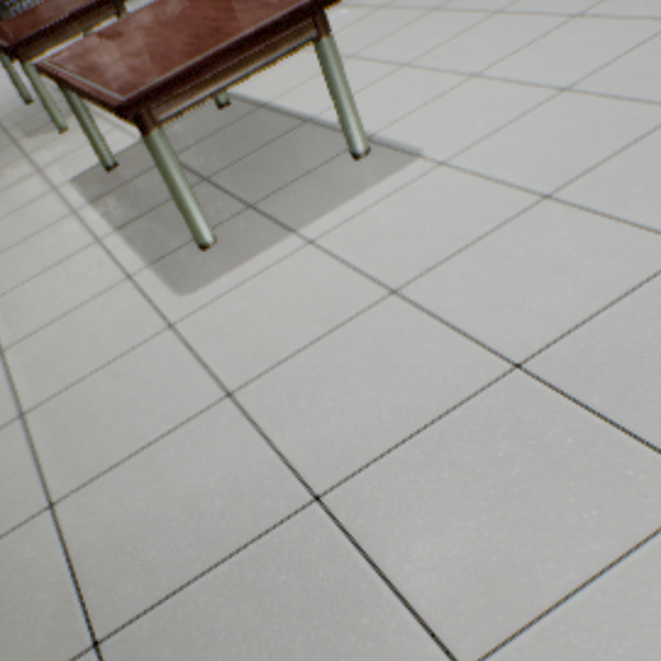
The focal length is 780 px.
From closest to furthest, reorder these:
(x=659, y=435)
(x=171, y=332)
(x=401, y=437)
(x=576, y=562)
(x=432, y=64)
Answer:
1. (x=576, y=562)
2. (x=659, y=435)
3. (x=401, y=437)
4. (x=171, y=332)
5. (x=432, y=64)

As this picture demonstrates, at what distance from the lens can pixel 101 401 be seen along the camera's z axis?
212 centimetres

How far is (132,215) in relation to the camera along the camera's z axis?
325cm

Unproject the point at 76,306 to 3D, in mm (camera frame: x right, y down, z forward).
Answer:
(-878, -67, 2715)

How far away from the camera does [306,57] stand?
13.9ft

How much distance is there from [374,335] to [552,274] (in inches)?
17.2

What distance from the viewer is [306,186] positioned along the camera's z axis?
284 cm

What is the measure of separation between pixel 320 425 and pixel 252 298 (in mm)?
697

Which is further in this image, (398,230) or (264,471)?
(398,230)

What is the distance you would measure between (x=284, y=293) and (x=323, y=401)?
0.56 meters

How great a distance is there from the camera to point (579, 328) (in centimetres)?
167

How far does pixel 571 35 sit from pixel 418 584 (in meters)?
2.48

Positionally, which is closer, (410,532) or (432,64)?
(410,532)

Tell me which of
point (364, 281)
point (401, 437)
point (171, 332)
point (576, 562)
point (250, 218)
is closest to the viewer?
point (576, 562)

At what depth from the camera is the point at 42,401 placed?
2244mm

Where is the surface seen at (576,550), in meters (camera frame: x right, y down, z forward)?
(0.39, 0.35, 1.21)

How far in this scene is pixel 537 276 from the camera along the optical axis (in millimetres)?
1875

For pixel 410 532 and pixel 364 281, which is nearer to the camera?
pixel 410 532

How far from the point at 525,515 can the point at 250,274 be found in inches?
53.4

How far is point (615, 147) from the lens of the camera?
2.26 metres

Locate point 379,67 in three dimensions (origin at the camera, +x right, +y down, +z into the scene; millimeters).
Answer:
(213, -1131, 3647)

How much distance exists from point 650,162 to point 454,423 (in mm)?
1017

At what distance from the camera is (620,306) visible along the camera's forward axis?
5.50 feet
